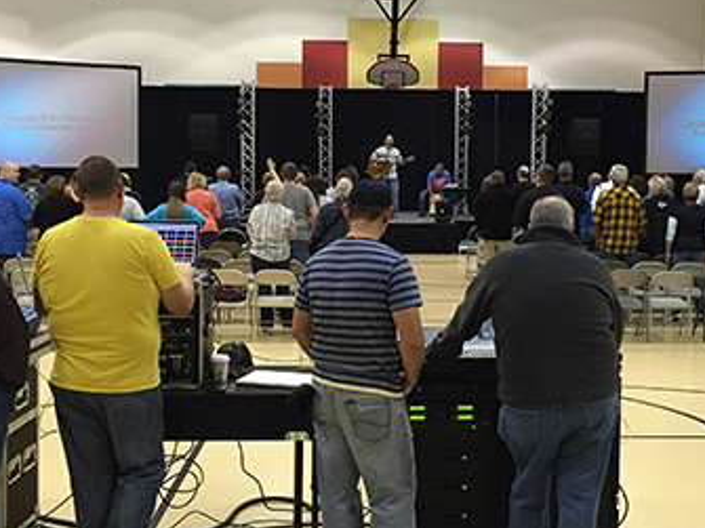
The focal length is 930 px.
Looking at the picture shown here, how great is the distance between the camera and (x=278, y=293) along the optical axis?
9.05 metres

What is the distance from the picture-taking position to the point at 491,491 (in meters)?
3.53

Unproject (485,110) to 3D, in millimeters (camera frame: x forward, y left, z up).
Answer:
(17978, -2603, 3016)

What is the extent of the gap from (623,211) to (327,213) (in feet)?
12.2

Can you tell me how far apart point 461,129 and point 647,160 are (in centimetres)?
379

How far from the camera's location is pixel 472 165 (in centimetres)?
1828

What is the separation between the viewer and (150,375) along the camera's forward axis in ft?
10.2

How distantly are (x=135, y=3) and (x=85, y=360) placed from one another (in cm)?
1707

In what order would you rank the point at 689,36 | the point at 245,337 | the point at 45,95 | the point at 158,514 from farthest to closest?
the point at 689,36 → the point at 45,95 → the point at 245,337 → the point at 158,514

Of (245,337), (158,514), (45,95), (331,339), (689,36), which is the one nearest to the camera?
(331,339)

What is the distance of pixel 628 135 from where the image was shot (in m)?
17.9

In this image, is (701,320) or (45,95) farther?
(45,95)

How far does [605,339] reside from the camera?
305 cm

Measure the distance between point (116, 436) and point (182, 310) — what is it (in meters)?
0.46

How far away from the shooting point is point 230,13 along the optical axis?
18737mm

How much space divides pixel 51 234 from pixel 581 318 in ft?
5.77

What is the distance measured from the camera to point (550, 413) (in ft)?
10.0

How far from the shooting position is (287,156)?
18.5 meters

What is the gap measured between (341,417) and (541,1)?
16832 mm

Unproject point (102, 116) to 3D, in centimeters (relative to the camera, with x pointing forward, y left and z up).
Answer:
(1609, 426, 252)

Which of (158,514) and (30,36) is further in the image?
(30,36)

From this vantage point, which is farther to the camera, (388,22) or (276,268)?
(388,22)

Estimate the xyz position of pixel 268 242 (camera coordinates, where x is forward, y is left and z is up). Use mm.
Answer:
(8403, 748, 193)
